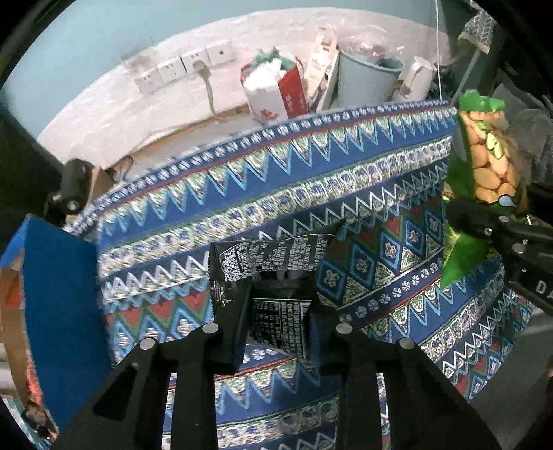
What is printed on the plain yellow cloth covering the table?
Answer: The cloth is mostly blue and patterned.
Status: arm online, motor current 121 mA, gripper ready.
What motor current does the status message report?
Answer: The reported motor current is 121 mA.
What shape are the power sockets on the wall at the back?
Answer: The power sockets are square.
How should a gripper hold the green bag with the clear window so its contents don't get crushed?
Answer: Gently, with a light grip.
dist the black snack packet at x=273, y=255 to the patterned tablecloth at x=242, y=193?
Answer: Around 110 millimetres.
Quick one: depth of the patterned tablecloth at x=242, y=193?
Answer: The depth is 203 millimetres.
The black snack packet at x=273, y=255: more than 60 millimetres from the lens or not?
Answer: yes
